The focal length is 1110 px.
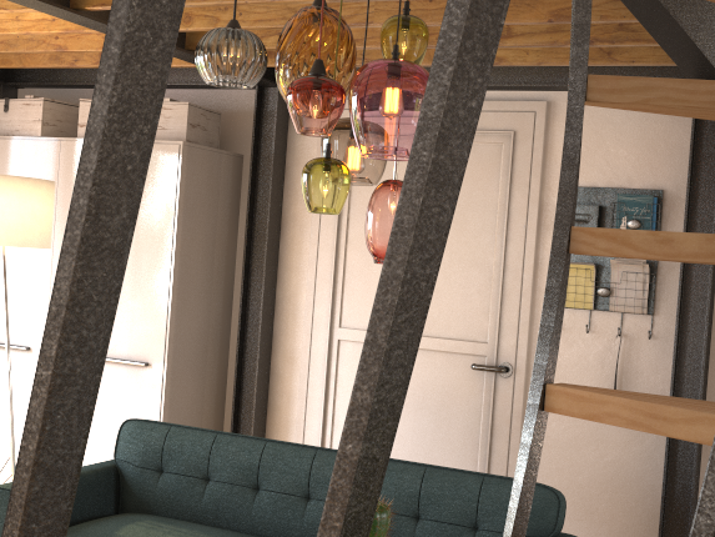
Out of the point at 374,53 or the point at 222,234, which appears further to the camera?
the point at 222,234

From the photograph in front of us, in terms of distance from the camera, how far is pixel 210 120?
226 inches

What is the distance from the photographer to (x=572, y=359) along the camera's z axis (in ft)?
16.9

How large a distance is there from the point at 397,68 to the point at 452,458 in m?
3.01

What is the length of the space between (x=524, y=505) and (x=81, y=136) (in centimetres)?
459

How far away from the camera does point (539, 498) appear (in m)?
3.74

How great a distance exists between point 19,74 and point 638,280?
12.4 feet

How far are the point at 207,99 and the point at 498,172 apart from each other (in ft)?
5.67

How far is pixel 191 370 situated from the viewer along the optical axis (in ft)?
18.5

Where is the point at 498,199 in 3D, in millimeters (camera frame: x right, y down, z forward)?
(679, -333, 5317)

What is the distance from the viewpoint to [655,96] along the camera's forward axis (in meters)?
1.62

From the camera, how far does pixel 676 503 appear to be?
191 inches

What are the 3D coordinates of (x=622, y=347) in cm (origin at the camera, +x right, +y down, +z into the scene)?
(121, 36, 505)

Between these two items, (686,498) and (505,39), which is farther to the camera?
(686,498)

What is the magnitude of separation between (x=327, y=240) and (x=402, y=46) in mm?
2835

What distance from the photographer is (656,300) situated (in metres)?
4.99

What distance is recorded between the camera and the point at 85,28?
4779 mm

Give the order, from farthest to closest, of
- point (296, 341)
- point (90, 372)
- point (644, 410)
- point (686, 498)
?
point (296, 341), point (686, 498), point (644, 410), point (90, 372)

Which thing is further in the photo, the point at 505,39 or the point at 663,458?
the point at 663,458

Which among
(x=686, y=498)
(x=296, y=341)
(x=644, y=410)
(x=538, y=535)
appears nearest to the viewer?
(x=644, y=410)

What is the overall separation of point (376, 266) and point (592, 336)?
1.15 metres

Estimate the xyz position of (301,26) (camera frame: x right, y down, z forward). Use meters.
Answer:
(-0.15, -0.63, 2.91)

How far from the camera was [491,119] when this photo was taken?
532 cm
